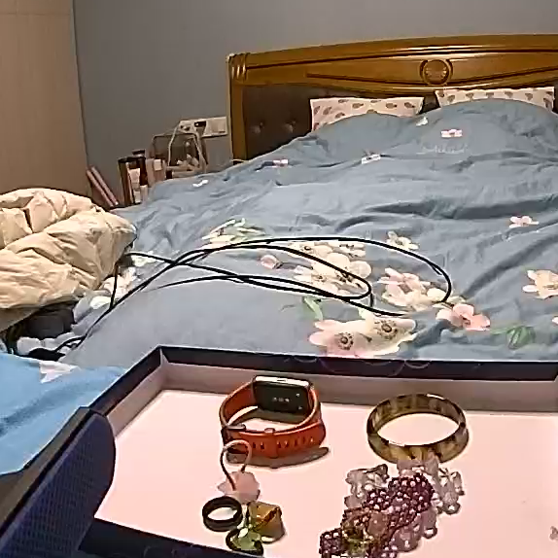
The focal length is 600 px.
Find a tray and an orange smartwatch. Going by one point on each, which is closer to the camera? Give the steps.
Tray: pixel (514, 553), depth ≈ 25.7 cm
Orange smartwatch: pixel (277, 400), depth ≈ 39.3 cm
Depths: 25.7 < 39.3
Closer: tray
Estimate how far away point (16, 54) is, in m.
2.403
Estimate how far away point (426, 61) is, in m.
2.288
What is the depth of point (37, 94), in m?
2.572
